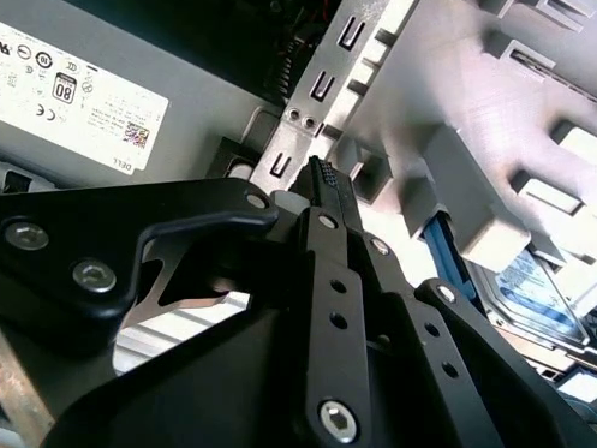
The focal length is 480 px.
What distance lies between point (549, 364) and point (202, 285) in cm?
25.5

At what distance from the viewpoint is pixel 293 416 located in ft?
0.204

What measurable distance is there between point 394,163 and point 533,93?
0.111m

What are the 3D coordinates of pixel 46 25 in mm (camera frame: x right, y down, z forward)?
(-100, -79, 184)

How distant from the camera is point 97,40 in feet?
0.613

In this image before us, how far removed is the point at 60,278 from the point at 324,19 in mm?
150

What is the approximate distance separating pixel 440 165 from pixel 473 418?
0.283 m

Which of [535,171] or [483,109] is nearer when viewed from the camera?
[483,109]

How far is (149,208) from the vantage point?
3.68 inches

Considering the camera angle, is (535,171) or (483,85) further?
(535,171)

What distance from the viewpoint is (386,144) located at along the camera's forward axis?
0.371 m

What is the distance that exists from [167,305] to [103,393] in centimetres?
4.1

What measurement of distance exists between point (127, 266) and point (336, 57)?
0.415ft

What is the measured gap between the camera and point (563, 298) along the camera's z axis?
0.336 m

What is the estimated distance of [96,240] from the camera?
0.263 ft

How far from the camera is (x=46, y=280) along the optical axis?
69 millimetres

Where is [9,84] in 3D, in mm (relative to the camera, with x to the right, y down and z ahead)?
(-123, -59, 197)

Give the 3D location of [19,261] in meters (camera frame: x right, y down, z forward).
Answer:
(-0.042, 0.006, 0.069)

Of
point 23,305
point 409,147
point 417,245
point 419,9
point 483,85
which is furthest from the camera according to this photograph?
point 417,245

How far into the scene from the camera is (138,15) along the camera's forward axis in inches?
8.22

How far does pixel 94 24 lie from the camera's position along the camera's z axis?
18.4 cm

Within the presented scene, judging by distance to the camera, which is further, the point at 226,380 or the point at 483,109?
the point at 483,109

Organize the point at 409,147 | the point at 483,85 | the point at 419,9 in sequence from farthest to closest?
the point at 409,147 > the point at 483,85 > the point at 419,9
